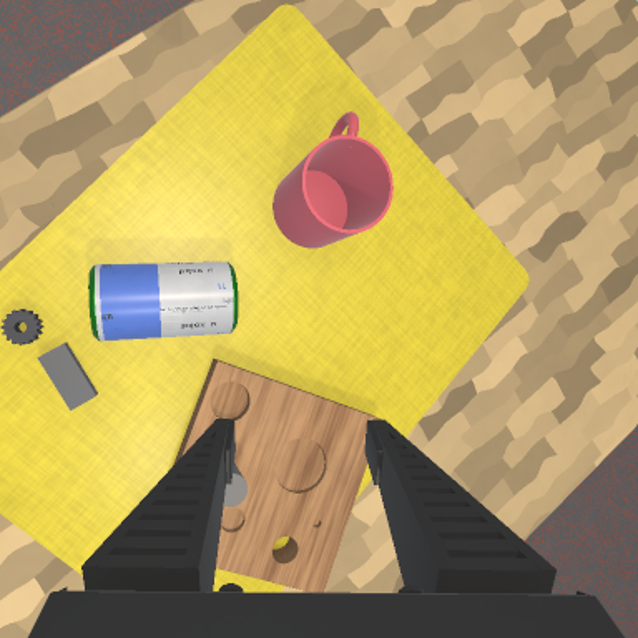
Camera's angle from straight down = 20 deg
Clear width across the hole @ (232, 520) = 2.3 centimeters
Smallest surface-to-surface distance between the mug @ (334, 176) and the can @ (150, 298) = 6.9 centimeters
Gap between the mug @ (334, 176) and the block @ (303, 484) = 13.6 centimeters
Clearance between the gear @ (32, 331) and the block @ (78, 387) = 1.4 centimeters
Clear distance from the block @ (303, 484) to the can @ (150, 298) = 2.4 centimeters
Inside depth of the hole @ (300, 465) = 0.6 centimeters
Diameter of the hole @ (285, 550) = 2.6 centimeters
